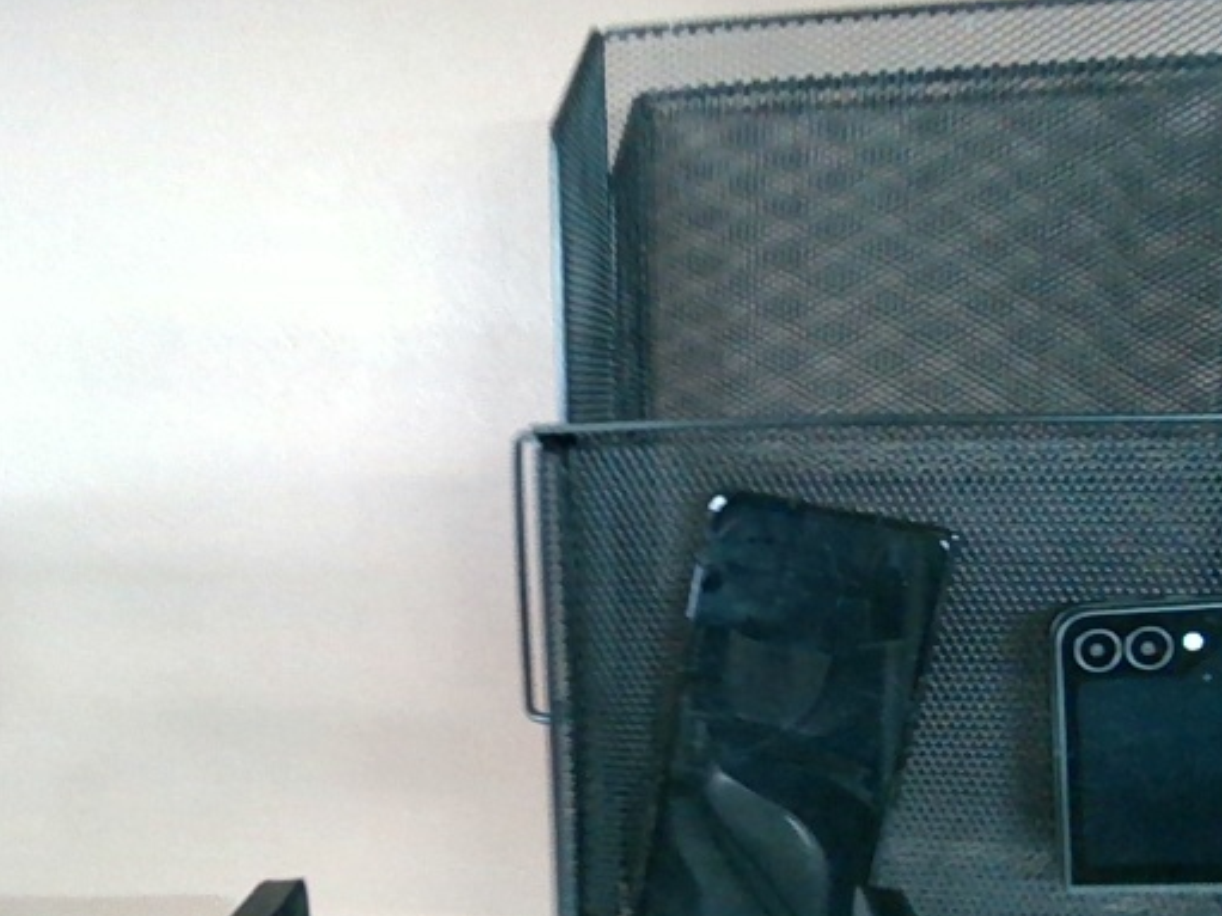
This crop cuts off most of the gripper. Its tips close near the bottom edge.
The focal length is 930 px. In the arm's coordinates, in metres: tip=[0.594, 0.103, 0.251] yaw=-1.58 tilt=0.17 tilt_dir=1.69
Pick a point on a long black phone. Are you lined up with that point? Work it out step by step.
Long black phone: at (790, 749)
Going straight down, the gripper lands at: (679, 713)
Gap right in the picture: about 0.034 m
Gap up in the picture: about -0.010 m
Picture right, in the arm's axes = (cos(yaw), sin(yaw)) = (cos(-1.58), sin(-1.58)) = (-0.009, -1.000)
Picture up, in the arm's axes = (-sin(yaw), cos(yaw)) = (1.000, -0.009)
Move = gap right * picture right + gap up * picture up = 0.034 * (-0.009, -1.000) + (-0.010) * (1.000, -0.009) = (-0.010, -0.034) m
Target = tip + move = (0.594, 0.103) + (-0.010, -0.034) = (0.584, 0.069) m
Distance to move = sqrt((-0.010)^2 + (-0.034)^2) = 0.035 m
Lined up (within 0.02 m)? 0.035 >= 0.02, so no
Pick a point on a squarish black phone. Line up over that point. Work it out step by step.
Squarish black phone: at (1199, 744)
Going straight down, the gripper lands at: (679, 713)
Gap right in the picture: about 0.145 m
Gap up in the picture: about -0.001 m
Picture right, in the arm's axes = (cos(yaw), sin(yaw)) = (cos(-1.58), sin(-1.58)) = (-0.009, -1.000)
Picture up, in the arm's axes = (-sin(yaw), cos(yaw)) = (1.000, -0.009)
Move = gap right * picture right + gap up * picture up = 0.145 * (-0.009, -1.000) + (-0.001) * (1.000, -0.009) = (-0.002, -0.145) m
Target = tip + move = (0.594, 0.103) + (-0.002, -0.145) = (0.592, -0.042) m
Distance to move = sqrt((-0.002)^2 + (-0.145)^2) = 0.145 m
Lined up before the move (within 0.02 m)? 0.145 >= 0.02, so no
